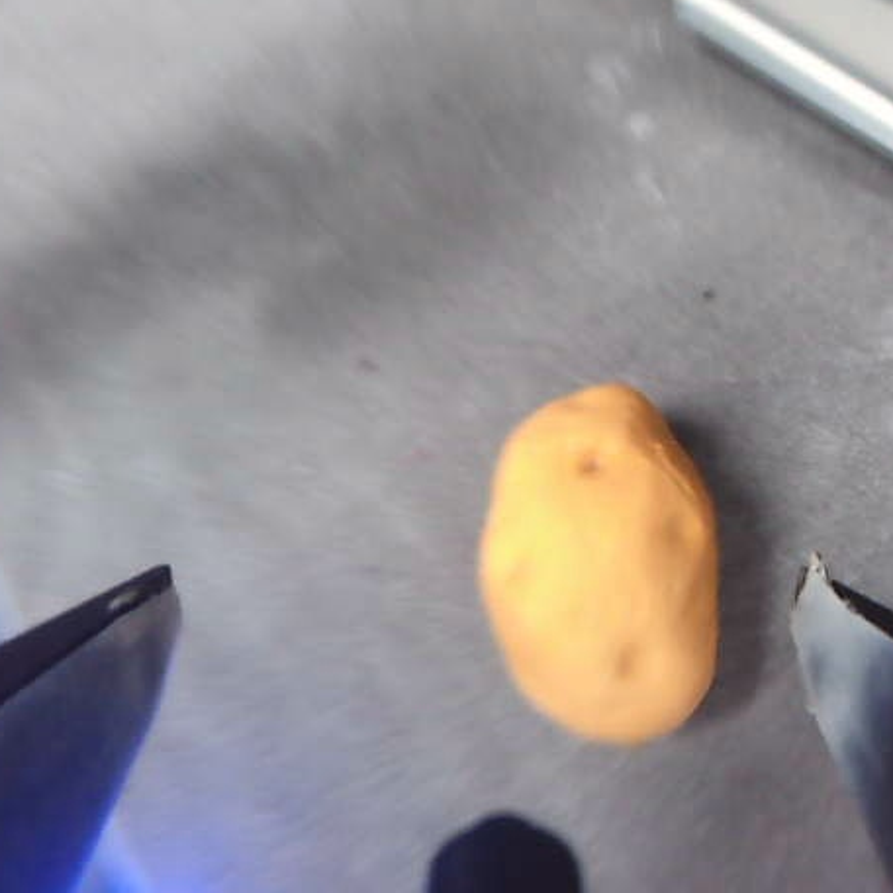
How long do you think the potato is? -> 9.2 centimetres
Estimate the potato's real width, not how big it looks in the image. -> 6.2 centimetres
What's the distance from my viewpoint to the potato? -> 21.2 centimetres
